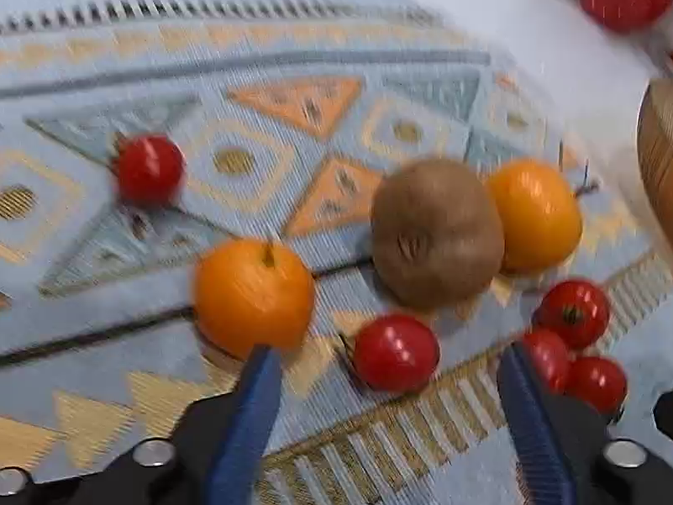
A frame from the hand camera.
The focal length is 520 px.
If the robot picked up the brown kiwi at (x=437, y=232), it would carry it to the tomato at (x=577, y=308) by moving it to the right in the frame.
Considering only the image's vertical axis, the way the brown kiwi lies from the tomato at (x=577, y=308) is up.
